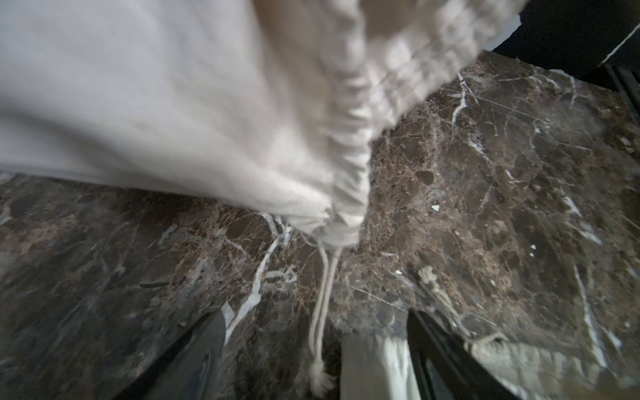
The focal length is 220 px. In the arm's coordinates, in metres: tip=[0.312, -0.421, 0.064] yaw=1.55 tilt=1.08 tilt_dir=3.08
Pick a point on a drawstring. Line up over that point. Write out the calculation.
Drawstring: at (321, 381)
Going straight down, the gripper lands at: (307, 332)
Gap right in the picture ≈ 0.007 m
Gap up in the picture ≈ -0.022 m
Picture right, in the arm's axes = (cos(yaw), sin(yaw)) = (cos(1.55), sin(1.55)) = (0.021, 1.000)
Picture up, in the arm's axes = (-sin(yaw), cos(yaw)) = (-1.000, 0.021)
Move = gap right × picture right + gap up × picture up = 0.007 × (0.021, 1.000) + (-0.022) × (-1.000, 0.021) = (0.022, 0.007) m
Target = tip + move = (0.312, -0.421) + (0.022, 0.007) = (0.334, -0.414) m
Length of the move = √(0.022² + 0.007²) = 0.023 m
Lined up before moving (within 0.02 m)? 0.023 ≥ 0.02, so no
